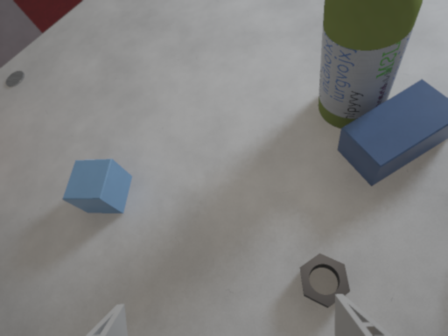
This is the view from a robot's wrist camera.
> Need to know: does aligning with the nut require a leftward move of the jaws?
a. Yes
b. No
b
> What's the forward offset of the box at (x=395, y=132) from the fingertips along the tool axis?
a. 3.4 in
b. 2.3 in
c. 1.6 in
a
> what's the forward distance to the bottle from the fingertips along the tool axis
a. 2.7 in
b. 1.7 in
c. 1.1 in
a
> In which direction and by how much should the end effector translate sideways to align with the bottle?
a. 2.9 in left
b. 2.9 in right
b
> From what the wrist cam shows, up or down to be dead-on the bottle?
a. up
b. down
a
